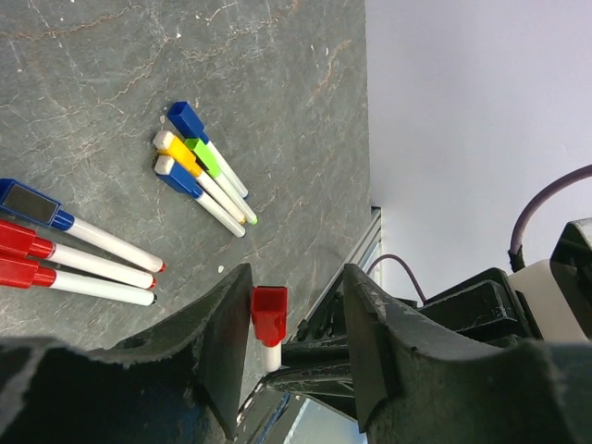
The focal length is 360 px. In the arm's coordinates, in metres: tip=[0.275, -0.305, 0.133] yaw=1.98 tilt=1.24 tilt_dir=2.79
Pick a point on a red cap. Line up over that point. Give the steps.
Red cap: at (268, 300)
Where the gripper would land: (108, 245)
Gap right in the picture ~ -0.020 m (measured in the arm's xy plane; from this camera angle, the point appears right of the landing spot)
Gap up in the picture ~ -0.006 m
Picture right, in the arm's axes = (cos(yaw), sin(yaw)) = (cos(1.98), sin(1.98)) = (-0.398, 0.917)
Picture up, in the arm's axes = (-sin(yaw), cos(yaw)) = (-0.917, -0.398)
Move = gap right * picture right + gap up * picture up = -0.020 * (-0.398, 0.917) + (-0.006) * (-0.917, -0.398) = (0.013, -0.016) m
New position = tip + move = (0.275, -0.305) + (0.013, -0.016) = (0.288, -0.321) m
Length of the move = sqrt(0.013**2 + (-0.016)**2) = 0.021 m
Already lined up (within 0.02 m)? 0.021 >= 0.02, so no
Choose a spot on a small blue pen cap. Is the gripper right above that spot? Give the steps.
Small blue pen cap: at (169, 170)
Where the gripper would land: (108, 245)
Gap right in the picture ~ 0.043 m
Gap up in the picture ~ 0.042 m
Picture right, in the arm's axes = (cos(yaw), sin(yaw)) = (cos(1.98), sin(1.98)) = (-0.398, 0.917)
Picture up, in the arm's axes = (-sin(yaw), cos(yaw)) = (-0.917, -0.398)
Move = gap right * picture right + gap up * picture up = 0.043 * (-0.398, 0.917) + 0.042 * (-0.917, -0.398) = (-0.056, 0.023) m
New position = tip + move = (0.275, -0.305) + (-0.056, 0.023) = (0.219, -0.282) m
Length of the move = sqrt((-0.056)**2 + 0.023**2) = 0.061 m
Lined up (within 0.02 m)? 0.061 >= 0.02, so no
